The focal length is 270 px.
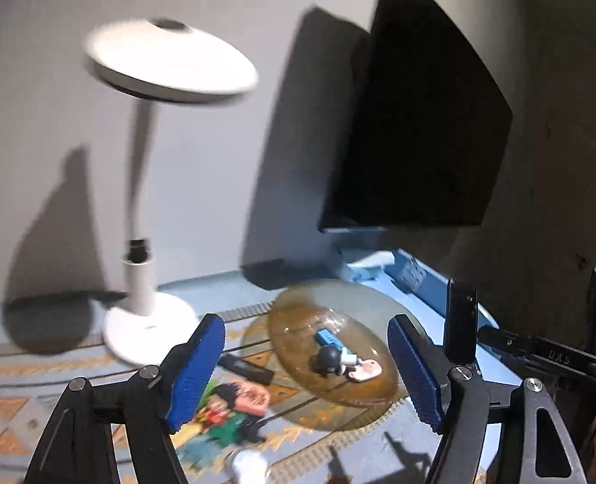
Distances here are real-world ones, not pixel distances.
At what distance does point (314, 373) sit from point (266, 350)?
8.5cm

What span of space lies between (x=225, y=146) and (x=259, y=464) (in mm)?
445

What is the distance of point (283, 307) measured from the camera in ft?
1.410

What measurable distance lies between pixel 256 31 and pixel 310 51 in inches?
4.27

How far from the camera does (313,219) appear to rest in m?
0.597

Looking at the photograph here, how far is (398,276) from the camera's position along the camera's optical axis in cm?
70.5

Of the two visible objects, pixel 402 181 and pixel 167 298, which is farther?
pixel 402 181

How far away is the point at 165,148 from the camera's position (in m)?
0.355

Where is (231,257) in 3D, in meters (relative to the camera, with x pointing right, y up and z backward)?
(-0.131, -0.029, -0.522)

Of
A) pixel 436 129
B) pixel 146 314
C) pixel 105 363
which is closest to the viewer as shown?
pixel 105 363

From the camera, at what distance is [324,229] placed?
0.480 metres

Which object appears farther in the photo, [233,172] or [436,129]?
[436,129]

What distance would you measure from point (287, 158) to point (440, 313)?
1.720 ft

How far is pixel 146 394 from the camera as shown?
0.061m

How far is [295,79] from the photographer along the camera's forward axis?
41.0cm

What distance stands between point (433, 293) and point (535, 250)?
6.004 ft

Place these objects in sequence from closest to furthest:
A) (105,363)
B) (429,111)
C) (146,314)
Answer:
1. (105,363)
2. (146,314)
3. (429,111)

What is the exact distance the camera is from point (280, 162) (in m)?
0.480

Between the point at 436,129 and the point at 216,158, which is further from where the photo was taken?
the point at 436,129

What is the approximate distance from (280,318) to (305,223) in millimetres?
237

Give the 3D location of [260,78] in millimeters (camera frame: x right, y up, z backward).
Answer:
(-62, 262, -379)

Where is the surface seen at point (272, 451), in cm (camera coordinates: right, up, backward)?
(-3.2, -25.0, -25.4)

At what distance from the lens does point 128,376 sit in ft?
0.938
